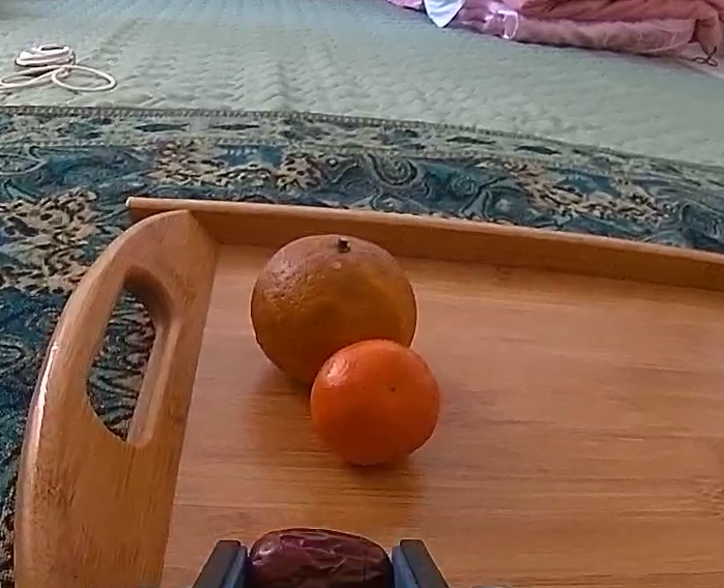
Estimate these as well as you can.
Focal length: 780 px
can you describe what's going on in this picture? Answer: a gripper is holding a wrinkly dark red date near a wooden tray with two round orange fruits on it. the tray sits on a patterned teal rug, with a pale green quilted surface behind it. there's a coiled white cable and some pink fabric in the background.
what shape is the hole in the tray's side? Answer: a long rounded slot
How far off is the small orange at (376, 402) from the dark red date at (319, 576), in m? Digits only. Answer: 0.073
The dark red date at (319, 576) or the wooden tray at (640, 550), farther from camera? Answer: wooden tray
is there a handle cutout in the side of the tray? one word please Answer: yes
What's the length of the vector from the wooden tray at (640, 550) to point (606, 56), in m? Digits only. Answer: 1.175
